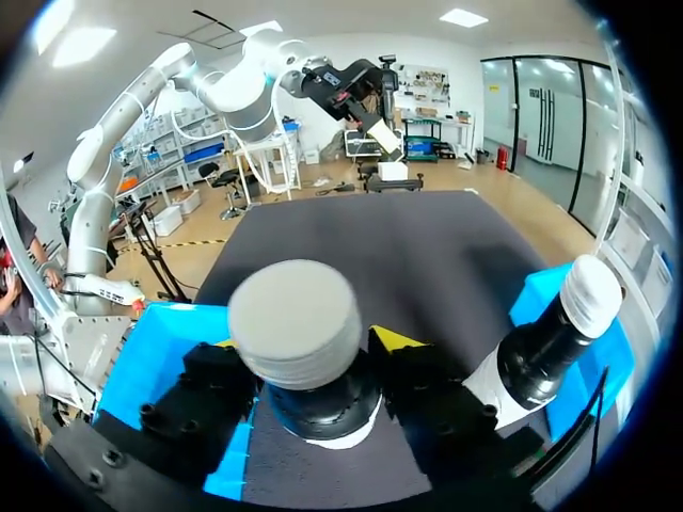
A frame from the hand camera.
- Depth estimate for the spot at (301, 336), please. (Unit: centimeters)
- Around 6.2 cm.
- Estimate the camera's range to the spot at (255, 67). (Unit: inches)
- Around 11.5 in.
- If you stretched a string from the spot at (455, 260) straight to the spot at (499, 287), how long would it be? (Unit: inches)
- Around 3.8 in.
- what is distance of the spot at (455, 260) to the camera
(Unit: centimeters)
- Around 35.4 cm.
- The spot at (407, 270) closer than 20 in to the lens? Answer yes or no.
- Yes.
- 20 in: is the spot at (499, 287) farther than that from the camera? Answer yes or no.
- No.
